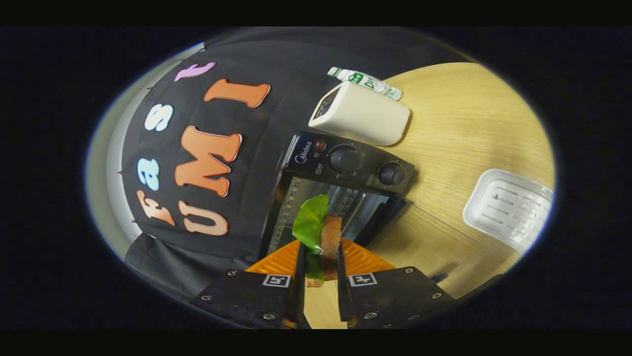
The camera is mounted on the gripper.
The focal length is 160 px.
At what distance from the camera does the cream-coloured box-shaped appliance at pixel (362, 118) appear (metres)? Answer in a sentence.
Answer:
The camera sees the cream-coloured box-shaped appliance at pixel (362, 118) at a depth of 0.254 metres.
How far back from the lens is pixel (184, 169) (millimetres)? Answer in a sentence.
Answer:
Seen from the camera, pixel (184, 169) lies at a depth of 528 millimetres.
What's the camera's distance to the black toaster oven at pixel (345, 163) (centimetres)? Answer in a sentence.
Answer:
The distance between the lens and the black toaster oven at pixel (345, 163) is 18.3 centimetres.
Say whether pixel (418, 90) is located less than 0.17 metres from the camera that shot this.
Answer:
no
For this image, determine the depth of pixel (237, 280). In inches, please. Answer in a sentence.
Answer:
Pixel (237, 280) is at a depth of 2.7 inches.
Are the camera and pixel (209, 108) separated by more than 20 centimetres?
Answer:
yes
